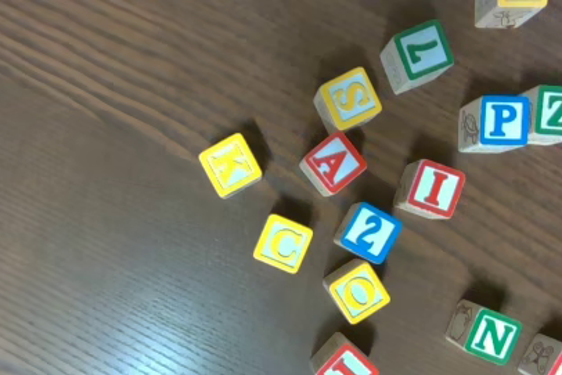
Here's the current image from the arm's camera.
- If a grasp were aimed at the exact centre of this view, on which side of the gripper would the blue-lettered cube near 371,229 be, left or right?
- right
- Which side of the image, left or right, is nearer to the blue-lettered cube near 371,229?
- right
